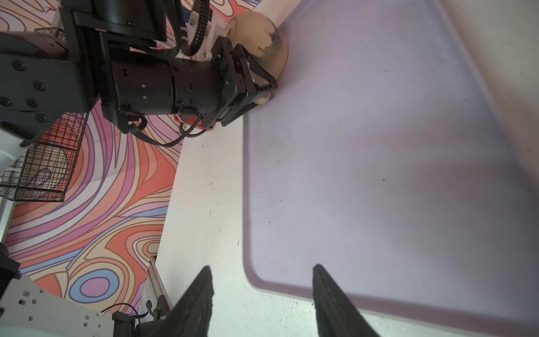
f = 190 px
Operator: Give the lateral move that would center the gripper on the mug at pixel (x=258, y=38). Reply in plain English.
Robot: About 0.3cm to the right.
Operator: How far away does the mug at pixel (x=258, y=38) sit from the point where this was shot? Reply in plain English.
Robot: The camera is 26.2cm from the mug at pixel (x=258, y=38).
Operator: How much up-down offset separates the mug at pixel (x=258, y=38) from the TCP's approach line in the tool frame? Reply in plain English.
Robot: 12.0cm up in the wrist view.
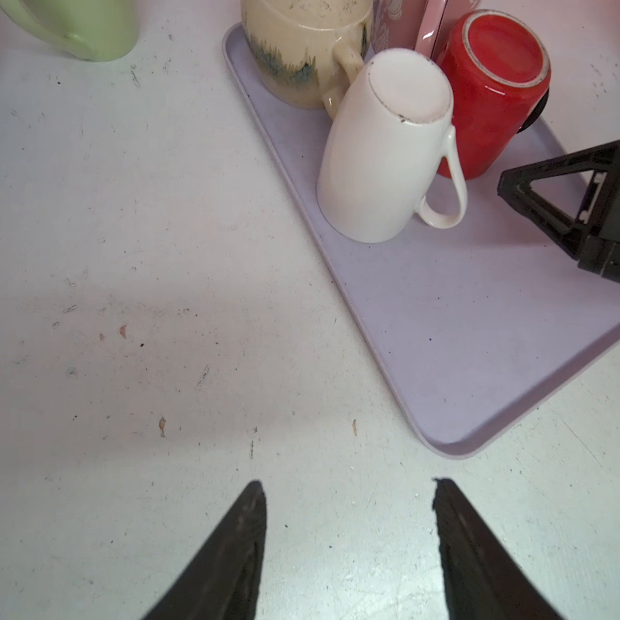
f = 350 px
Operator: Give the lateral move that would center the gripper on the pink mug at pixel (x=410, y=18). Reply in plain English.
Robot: About 5.5cm to the right.
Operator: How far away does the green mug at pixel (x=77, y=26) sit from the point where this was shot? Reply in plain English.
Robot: The camera is 24.8cm from the green mug at pixel (x=77, y=26).
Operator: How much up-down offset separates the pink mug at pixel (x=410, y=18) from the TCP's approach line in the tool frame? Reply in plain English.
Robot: 15.9cm up in the wrist view.
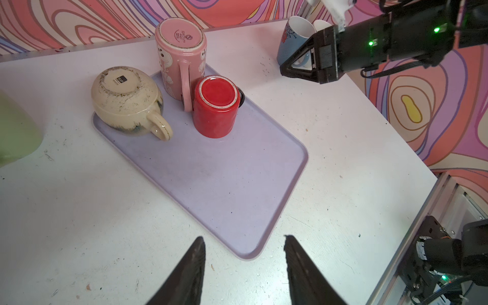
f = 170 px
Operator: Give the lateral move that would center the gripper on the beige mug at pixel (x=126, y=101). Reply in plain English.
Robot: About 17.4cm to the left.
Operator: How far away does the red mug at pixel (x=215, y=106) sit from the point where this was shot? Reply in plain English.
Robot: The camera is 29.4cm from the red mug at pixel (x=215, y=106).
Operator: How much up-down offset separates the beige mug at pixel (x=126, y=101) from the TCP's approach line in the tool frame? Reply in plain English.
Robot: 3.5cm up in the wrist view.
